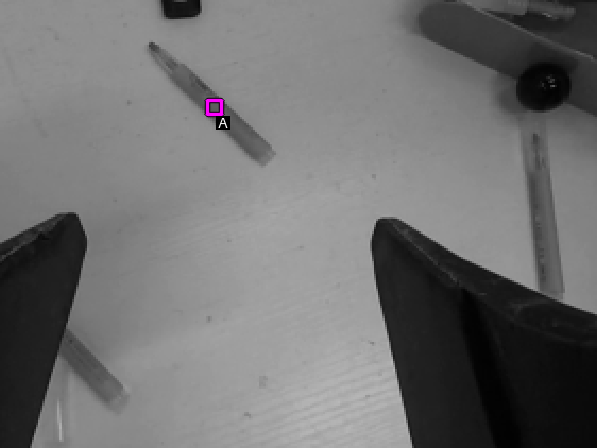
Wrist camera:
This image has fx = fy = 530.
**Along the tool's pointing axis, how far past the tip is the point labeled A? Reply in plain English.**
The forward offset of the point labeled A from the gripper's fingertips along the tool axis is 15.4 cm.

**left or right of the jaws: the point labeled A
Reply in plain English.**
The lateral correction needed for the point labeled A is to the left.

